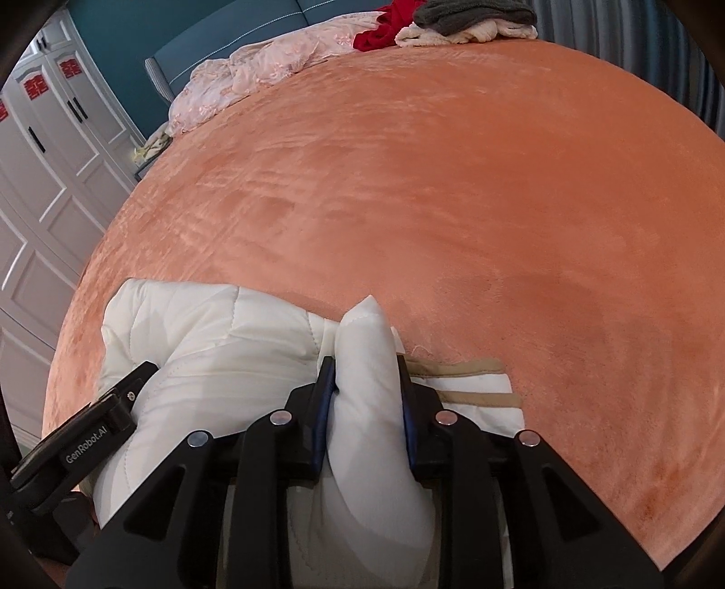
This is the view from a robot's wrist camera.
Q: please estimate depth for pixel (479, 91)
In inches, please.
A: 11.6
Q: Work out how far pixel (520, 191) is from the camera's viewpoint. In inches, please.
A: 6.7
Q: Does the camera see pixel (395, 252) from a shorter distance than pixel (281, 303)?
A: no
